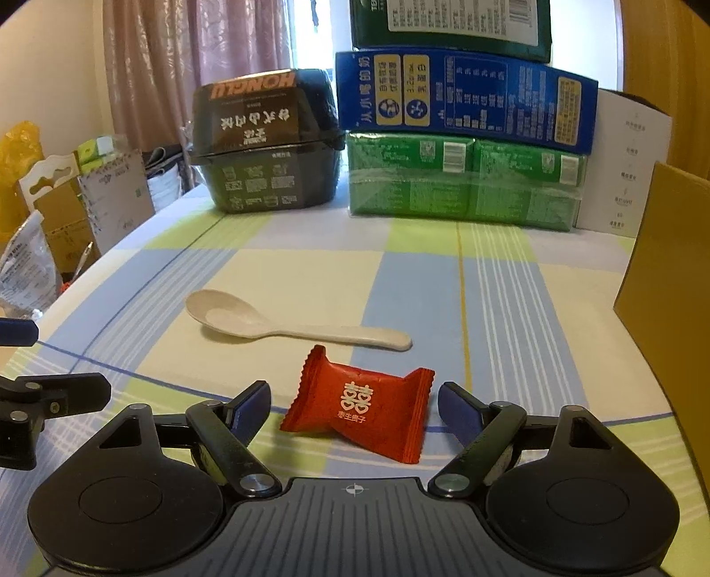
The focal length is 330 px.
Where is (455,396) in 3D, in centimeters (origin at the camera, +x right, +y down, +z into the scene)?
(3.8, 3.3, 11.7)

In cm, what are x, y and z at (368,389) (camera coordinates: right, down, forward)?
(0.7, 3.8, 15.2)

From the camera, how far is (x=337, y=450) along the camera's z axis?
0.497 feet

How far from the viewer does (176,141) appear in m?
1.245

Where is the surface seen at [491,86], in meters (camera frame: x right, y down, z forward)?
(0.136, -0.216, 0.253)

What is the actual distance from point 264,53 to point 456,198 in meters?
1.231

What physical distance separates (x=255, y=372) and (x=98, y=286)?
0.801ft

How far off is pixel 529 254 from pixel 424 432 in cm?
22.1

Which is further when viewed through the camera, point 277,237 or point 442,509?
point 277,237

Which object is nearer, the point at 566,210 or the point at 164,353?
the point at 164,353

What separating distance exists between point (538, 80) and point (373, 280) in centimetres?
26.6

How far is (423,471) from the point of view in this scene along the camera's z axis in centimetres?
13.9

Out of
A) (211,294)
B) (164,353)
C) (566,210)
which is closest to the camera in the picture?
(164,353)

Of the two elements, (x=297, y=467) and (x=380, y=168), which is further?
(x=380, y=168)

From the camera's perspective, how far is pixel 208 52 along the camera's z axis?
3.248 ft

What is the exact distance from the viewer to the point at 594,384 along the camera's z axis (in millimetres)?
163

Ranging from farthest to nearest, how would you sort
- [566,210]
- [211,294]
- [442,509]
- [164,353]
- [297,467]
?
[566,210]
[211,294]
[164,353]
[297,467]
[442,509]

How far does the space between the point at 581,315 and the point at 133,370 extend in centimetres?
33.3

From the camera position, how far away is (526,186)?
29.9 centimetres

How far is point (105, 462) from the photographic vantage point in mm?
51

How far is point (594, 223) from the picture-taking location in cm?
32.3

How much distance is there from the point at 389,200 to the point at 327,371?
0.795ft

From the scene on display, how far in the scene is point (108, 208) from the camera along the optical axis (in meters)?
0.815
